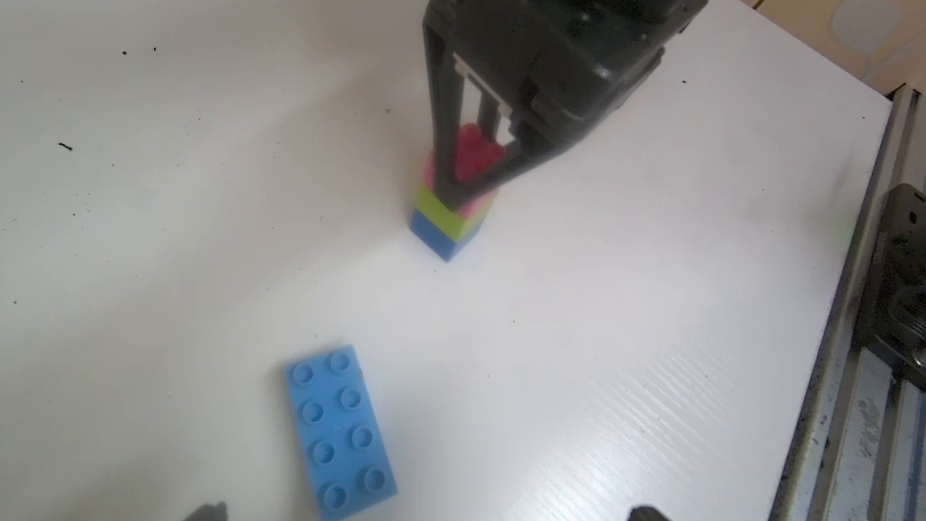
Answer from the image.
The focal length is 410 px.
The breadth of the blue brick at (347,461) is about 3.1 centimetres.
Seen from the camera, the blue brick at (347,461) lies at a depth of 16.6 centimetres.
